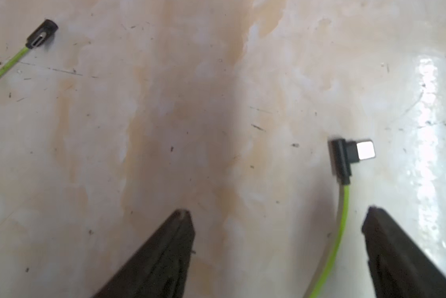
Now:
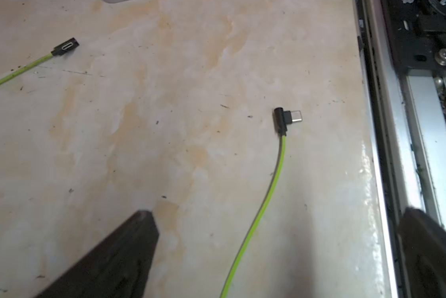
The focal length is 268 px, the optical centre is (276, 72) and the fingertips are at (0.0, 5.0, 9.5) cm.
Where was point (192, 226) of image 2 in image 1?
[229, 292]
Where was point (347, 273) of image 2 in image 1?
out of view
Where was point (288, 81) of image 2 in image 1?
[352, 85]
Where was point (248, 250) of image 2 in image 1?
out of view
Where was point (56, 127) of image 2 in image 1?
[58, 150]
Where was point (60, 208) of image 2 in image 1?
[84, 252]
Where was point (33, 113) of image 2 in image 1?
[30, 130]
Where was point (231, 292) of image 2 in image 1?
out of view
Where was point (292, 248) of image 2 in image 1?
out of view
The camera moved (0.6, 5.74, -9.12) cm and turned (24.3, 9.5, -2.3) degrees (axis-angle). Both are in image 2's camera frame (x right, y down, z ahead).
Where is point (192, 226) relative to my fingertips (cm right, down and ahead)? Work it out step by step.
Match in image 1: (229, 292)
Lens distortion: small
Without the rotation = (229, 292) rotated by (-24.3, -9.5, 2.3) degrees = (103, 646)
Parallax in y = 646 - 226 = 420 px
Pixels from centre = 646 - 72 = 574 px
Depth = (focal length · move down - pixels from centre · move ahead) / parallax = (268 · 5.74 - 574 · (-9.12)) / 420 = (1538.32 - (-5234.88)) / 420 = 6773.2 / 420 = 16.1 cm
Right of the camera ≈ -5.1 cm
Down from the camera ≈ 8.7 cm
Offset = (right, down, depth) - fingertips = (-5.1, 8.7, 16.1) - (0.0, 5.0, 9.5) = (-5.1, 3.7, 6.6) cm
Between the fingers? no
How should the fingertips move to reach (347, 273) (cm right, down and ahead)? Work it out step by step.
Match in image 1: out of view, so can't triangulate
Estimated depth ≈ 15.4 cm
Right of the camera ≈ 4.1 cm
Down from the camera ≈ 10.8 cm
Offset = (right, down, depth) - fingertips = (4.1, 10.8, 15.4) - (0.0, 5.0, 9.5) = (4.1, 5.8, 5.9) cm
Between the fingers? no
